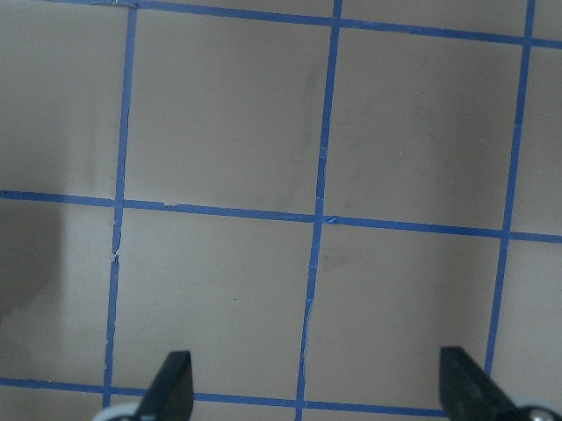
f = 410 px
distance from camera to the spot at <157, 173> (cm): 49.5
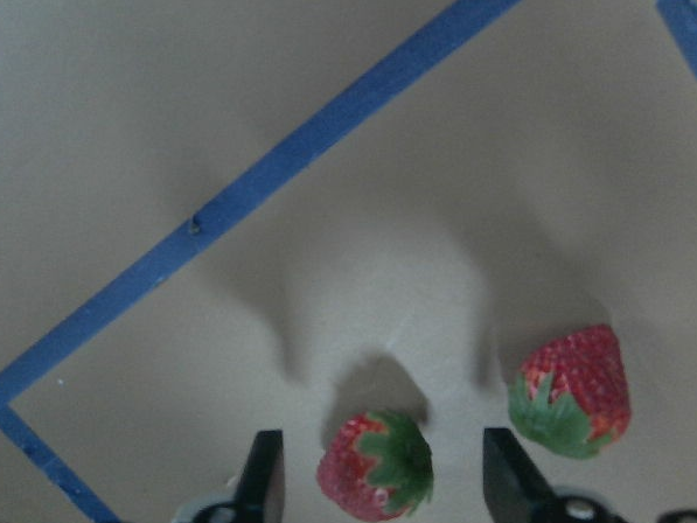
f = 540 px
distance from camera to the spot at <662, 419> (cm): 16.9
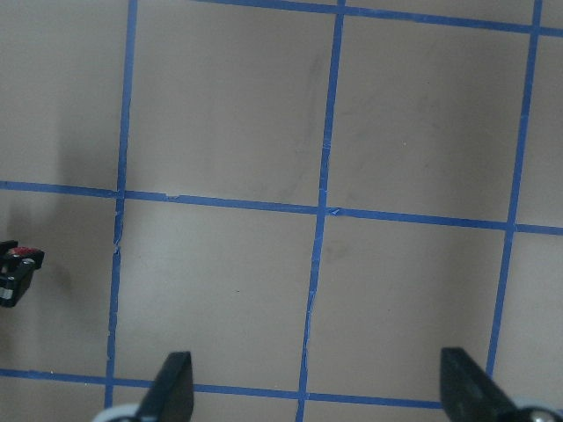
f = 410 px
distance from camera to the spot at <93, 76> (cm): 48.0
